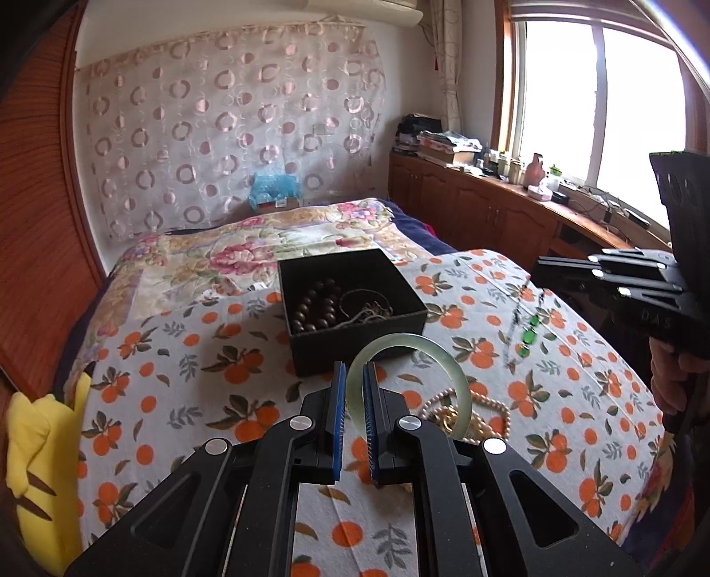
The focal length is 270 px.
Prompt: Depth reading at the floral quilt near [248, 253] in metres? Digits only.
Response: 1.032

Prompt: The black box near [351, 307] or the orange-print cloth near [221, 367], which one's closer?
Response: orange-print cloth

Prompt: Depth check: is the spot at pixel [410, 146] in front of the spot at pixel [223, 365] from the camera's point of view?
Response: Nope.

